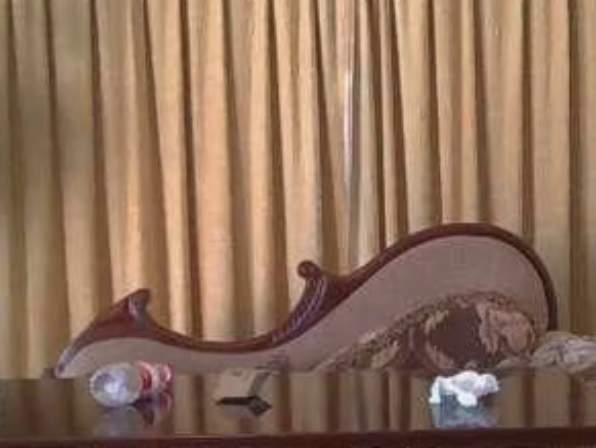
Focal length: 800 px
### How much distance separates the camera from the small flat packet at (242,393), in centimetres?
Along the camera's viewing axis, the small flat packet at (242,393) is 123.5 cm out.

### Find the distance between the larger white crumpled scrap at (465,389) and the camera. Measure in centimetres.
The larger white crumpled scrap at (465,389) lies at roughly 115.7 cm from the camera.

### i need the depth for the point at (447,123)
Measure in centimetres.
The point at (447,123) has a depth from the camera of 322.0 cm.

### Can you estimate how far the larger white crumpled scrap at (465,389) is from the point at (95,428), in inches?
Straight-line distance, the point at (95,428) to the larger white crumpled scrap at (465,389): 21.0 in.

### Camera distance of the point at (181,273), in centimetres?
The distance between the lens and the point at (181,273) is 323.1 cm.

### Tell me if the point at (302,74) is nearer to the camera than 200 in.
yes

